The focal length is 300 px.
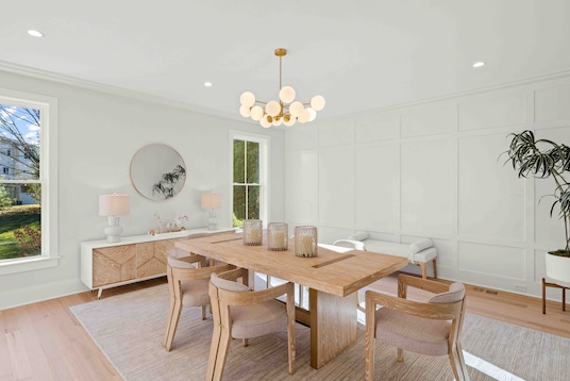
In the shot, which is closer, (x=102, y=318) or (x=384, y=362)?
(x=384, y=362)

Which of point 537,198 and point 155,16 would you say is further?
point 537,198

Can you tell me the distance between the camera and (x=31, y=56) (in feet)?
9.57

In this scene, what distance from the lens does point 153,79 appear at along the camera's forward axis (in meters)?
3.64

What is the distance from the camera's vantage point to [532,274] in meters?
4.00

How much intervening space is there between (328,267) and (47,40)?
3.17 metres

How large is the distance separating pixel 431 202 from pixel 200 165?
373 centimetres

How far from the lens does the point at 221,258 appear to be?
2501 millimetres

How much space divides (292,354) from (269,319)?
36 centimetres

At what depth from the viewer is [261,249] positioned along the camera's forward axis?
270 centimetres

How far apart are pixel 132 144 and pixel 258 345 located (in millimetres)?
3251

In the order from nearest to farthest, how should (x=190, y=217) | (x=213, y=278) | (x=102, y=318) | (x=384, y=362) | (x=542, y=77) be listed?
(x=213, y=278) → (x=384, y=362) → (x=102, y=318) → (x=542, y=77) → (x=190, y=217)

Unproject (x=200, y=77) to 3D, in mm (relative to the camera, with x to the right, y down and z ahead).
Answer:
(-1037, -1377, 3595)

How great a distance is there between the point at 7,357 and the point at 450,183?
536 cm

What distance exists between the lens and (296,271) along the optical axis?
2.04 metres

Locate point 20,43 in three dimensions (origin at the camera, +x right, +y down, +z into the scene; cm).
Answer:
(-246, -137, 263)

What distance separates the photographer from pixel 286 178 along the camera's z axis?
21.7 ft

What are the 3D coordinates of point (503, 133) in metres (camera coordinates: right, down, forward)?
(2.84, -0.75, 4.15)

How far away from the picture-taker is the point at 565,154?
11.0 ft

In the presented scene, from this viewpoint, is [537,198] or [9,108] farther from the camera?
[537,198]

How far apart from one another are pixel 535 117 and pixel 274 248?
372 cm

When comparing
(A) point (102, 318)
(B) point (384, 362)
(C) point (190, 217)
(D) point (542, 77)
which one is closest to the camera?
(B) point (384, 362)

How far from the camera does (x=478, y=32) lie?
2.72 metres
